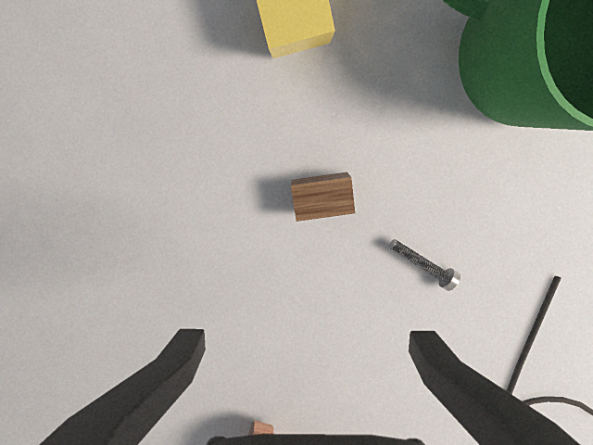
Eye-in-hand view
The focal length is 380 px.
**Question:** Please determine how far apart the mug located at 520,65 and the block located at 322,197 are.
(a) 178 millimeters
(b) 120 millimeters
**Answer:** b

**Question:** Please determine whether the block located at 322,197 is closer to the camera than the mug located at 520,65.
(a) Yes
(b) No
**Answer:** b

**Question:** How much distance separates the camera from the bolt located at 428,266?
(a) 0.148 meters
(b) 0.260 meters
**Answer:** b

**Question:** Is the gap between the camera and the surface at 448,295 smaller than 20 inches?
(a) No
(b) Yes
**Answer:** b

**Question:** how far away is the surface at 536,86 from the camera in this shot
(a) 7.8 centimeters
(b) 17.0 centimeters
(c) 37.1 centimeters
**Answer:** b

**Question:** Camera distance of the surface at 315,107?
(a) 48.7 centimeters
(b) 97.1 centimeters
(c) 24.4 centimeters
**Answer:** c

